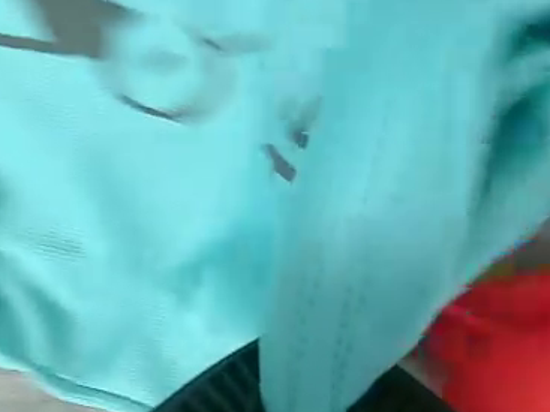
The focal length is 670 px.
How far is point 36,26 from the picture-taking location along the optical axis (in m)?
0.167

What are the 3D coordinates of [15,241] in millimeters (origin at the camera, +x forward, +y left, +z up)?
(186, 67, -10)

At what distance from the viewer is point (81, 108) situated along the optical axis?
0.565 feet

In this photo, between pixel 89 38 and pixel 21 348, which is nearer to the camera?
pixel 89 38

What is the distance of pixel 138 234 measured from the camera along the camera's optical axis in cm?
18.4

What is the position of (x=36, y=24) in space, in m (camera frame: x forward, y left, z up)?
(0.167, 0.054, 0.042)

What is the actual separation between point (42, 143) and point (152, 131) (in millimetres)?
27

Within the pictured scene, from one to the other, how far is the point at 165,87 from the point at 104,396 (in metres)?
0.094

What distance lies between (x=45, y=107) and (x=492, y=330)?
0.126 meters

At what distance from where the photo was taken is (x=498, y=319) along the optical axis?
0.574ft

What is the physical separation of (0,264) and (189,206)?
5.4cm

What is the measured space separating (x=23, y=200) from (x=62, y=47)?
1.61 inches

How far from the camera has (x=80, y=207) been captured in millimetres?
181

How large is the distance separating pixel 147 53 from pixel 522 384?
12.7 centimetres

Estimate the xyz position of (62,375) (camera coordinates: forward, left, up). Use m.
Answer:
(0.201, 0.060, -0.049)

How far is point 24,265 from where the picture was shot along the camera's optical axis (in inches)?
7.42

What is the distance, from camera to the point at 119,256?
0.613 feet

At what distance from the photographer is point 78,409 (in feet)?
0.736

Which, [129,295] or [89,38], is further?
[129,295]

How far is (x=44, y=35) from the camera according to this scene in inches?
6.60
